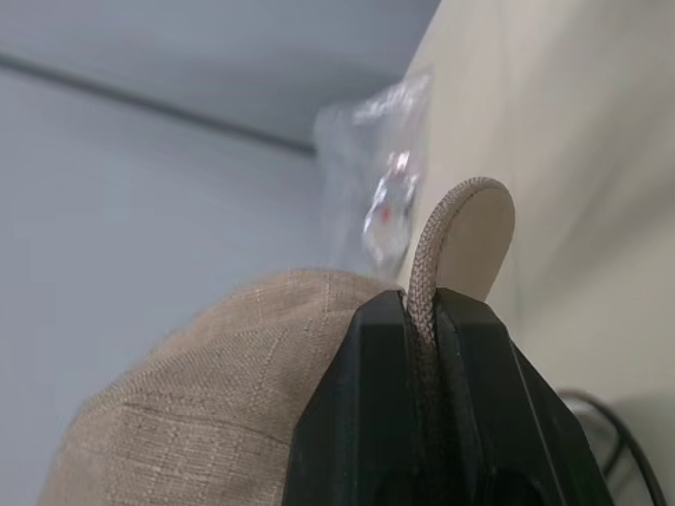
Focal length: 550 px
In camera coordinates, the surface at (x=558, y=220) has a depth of 303 millimetres.
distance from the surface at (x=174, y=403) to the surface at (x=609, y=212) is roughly 234 millimetres
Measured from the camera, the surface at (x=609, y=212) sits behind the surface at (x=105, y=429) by 162 millimetres.
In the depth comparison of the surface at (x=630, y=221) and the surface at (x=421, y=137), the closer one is the surface at (x=630, y=221).
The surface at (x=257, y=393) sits 98 millimetres from the camera.
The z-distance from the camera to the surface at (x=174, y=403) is 98 millimetres.
